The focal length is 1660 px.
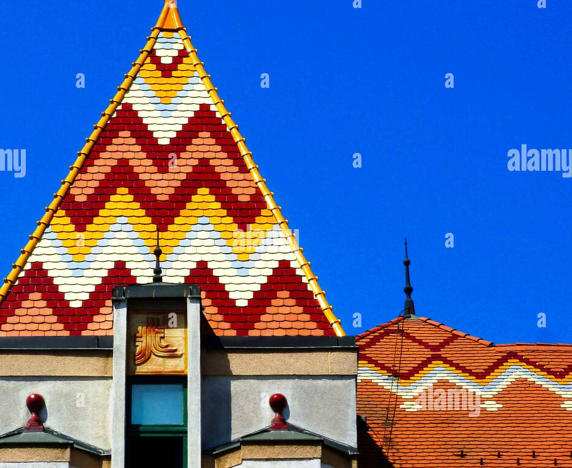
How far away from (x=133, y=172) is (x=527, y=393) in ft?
26.2

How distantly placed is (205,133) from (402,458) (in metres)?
6.19

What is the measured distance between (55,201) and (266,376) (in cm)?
464

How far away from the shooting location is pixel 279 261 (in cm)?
2584

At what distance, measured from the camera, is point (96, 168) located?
1059 inches

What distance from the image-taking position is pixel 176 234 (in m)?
26.0

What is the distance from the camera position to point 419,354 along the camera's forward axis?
30460 millimetres

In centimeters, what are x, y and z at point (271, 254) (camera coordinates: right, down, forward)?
(-23, 32, 2592)

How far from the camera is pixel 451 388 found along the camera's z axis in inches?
1147

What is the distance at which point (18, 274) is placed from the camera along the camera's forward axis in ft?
84.0

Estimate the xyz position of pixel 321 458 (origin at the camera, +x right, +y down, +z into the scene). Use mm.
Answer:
(501, 3183, 23429)

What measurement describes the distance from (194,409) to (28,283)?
140 inches

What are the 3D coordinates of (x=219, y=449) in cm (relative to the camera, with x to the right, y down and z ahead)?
(-95, 311, 2383)

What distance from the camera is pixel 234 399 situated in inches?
967

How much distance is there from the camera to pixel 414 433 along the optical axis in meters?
27.2

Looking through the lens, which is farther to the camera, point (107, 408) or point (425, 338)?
point (425, 338)

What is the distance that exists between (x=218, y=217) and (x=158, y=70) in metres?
3.31

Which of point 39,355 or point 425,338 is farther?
point 425,338

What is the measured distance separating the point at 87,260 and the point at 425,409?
6480mm

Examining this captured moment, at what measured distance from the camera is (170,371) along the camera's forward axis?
24.3 metres

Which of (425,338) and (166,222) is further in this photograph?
(425,338)
